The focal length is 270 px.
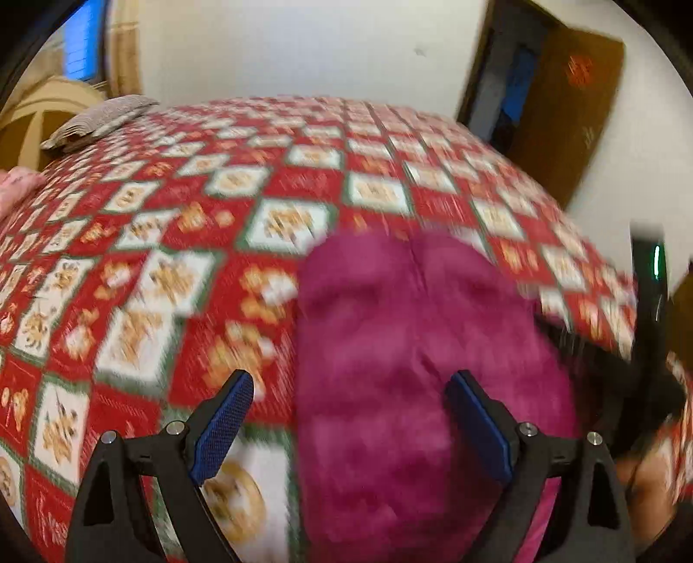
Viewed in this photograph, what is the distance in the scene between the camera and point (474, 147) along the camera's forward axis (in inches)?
23.96

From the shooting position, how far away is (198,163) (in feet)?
1.086

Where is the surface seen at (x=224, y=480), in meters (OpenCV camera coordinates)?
(-0.062, 0.091, 0.103)

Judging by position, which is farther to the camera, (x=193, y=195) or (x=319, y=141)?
(x=319, y=141)

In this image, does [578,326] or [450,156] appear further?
[450,156]

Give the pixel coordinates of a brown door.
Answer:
(572, 100)

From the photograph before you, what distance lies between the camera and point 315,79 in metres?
1.352

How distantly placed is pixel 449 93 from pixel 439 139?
1531 millimetres

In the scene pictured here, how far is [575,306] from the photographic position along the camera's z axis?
0.768 ft

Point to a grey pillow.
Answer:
(104, 117)

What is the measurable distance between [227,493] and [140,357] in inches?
4.31

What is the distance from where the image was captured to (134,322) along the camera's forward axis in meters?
0.157

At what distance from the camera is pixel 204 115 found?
0.568m

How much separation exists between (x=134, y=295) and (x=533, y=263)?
1.378ft

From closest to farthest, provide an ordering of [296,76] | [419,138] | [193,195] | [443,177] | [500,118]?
[193,195]
[443,177]
[419,138]
[296,76]
[500,118]

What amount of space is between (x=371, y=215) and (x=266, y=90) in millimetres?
1804

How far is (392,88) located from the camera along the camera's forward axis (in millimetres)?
1457

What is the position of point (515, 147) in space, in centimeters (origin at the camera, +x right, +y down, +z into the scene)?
(159.3, -144.2, 189.3)

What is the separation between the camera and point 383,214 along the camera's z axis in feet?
0.913
